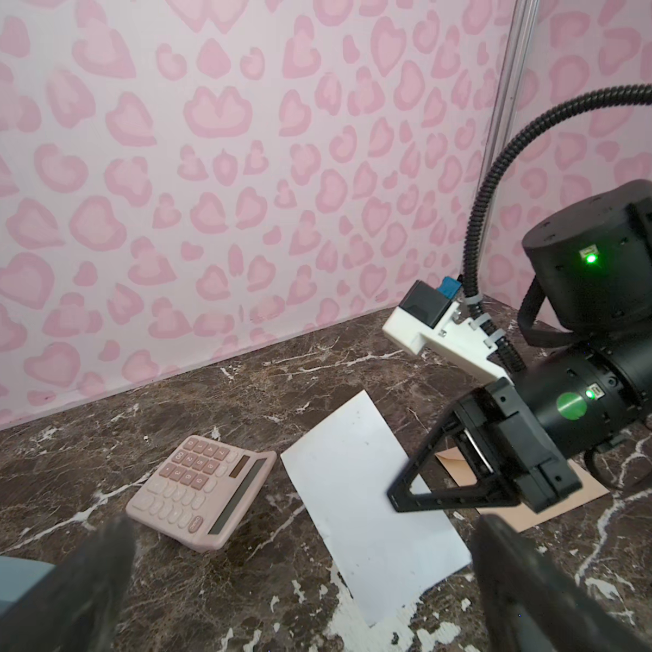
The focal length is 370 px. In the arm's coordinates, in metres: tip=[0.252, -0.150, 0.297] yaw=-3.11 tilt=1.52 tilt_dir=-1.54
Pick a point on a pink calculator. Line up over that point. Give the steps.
Pink calculator: pixel (193, 501)
Where the gripper would land: below the picture
Error right in the picture ≈ -0.117 m
Error up in the picture ≈ 0.209 m
Picture right, in the arm's axes = (cos(yaw), sin(yaw)) = (cos(-3.11), sin(-3.11)) = (-1.000, -0.032)
Picture up, in the arm's axes = (-sin(yaw), cos(yaw)) = (0.032, -1.000)
Move = error right × picture right + error up × picture up = -0.117 × (-1.000, -0.032) + 0.209 × (0.032, -1.000) = (0.124, -0.205) m
New position = tip + move = (0.252, -0.150) + (0.124, -0.205) = (0.376, -0.355) m
Length of the move = √(0.124² + (-0.205)²) = 0.240 m
Lined up already (within 0.02 m)? 0.240 ≥ 0.02, so no
